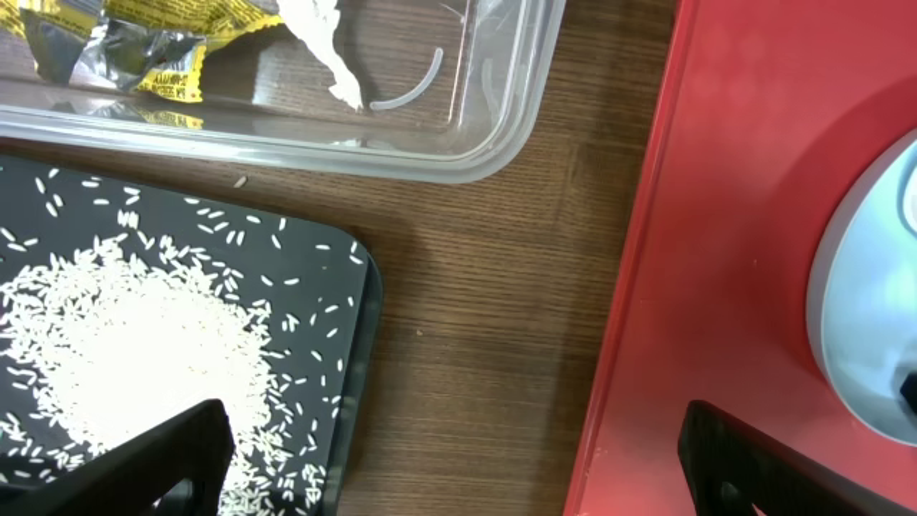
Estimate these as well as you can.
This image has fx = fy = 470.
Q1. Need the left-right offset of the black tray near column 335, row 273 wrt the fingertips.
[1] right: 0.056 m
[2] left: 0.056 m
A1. [2] left: 0.056 m

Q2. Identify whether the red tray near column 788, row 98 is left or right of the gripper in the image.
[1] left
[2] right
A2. [2] right

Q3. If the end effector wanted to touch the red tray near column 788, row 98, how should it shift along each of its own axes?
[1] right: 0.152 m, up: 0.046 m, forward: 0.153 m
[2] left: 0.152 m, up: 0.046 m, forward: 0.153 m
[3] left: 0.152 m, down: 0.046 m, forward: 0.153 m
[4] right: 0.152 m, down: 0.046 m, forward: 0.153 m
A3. [1] right: 0.152 m, up: 0.046 m, forward: 0.153 m

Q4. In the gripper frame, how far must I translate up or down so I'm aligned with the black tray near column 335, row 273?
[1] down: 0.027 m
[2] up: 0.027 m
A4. [1] down: 0.027 m

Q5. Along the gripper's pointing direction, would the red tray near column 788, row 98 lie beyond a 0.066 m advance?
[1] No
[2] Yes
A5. [2] Yes

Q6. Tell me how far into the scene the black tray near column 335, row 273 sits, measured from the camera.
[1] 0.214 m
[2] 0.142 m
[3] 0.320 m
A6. [1] 0.214 m

